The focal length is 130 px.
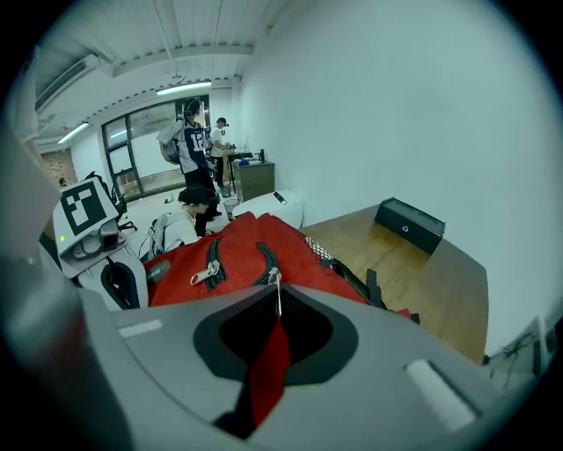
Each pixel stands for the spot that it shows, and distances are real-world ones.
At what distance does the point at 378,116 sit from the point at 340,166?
34.5 centimetres

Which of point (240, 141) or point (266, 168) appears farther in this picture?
point (240, 141)

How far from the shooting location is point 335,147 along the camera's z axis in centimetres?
72.5

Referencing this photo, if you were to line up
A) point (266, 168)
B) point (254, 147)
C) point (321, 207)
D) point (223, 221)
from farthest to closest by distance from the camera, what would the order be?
point (254, 147) → point (223, 221) → point (266, 168) → point (321, 207)

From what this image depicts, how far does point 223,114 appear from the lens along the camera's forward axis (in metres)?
2.697

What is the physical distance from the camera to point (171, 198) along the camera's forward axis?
2241 millimetres

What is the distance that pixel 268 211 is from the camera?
3.352 feet

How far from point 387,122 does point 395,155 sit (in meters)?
0.153

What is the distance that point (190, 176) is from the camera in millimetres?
1268

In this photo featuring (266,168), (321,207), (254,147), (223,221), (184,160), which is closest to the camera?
(321,207)

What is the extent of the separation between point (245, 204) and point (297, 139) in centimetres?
73.8

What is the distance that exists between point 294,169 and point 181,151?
1.195 m

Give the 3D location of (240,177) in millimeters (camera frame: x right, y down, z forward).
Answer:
(-511, -550, 1547)

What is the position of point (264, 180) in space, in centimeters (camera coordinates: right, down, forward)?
(-23.5, -55.4, 169.1)

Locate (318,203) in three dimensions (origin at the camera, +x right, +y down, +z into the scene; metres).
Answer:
(0.287, -0.144, 1.016)

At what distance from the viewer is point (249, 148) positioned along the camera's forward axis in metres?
2.443

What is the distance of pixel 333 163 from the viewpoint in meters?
0.777

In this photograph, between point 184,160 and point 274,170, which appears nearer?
point 184,160

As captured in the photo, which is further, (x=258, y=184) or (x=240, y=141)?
(x=240, y=141)

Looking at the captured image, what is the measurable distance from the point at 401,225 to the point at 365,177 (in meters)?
0.357

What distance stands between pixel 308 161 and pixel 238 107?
9.851ft

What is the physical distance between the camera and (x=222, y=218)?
192.7 cm

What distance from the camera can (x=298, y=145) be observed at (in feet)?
3.481
